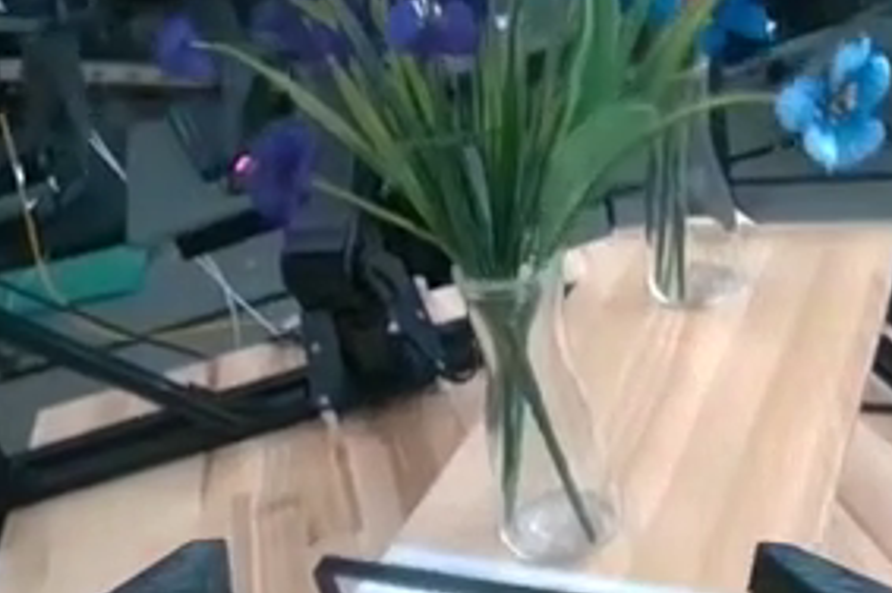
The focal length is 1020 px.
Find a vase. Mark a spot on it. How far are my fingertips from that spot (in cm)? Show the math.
Where the fingertips would meet: pixel (509, 576), depth ≈ 10.9 cm
Vase: pixel (556, 496), depth ≈ 47.1 cm
Ahead = object depth - fingertip depth = 47.1 - 10.9 = 36.2 cm
Right of the fingertips ≈ 5.7 cm
Down from the fingertips ≈ 2.5 cm
Distance = √(ahead² + right² + down²) = √(36.2² + 5.7² + 2.5²) = 36.7 cm
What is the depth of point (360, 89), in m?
0.399
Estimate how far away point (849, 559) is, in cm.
62.4
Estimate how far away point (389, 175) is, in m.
0.411
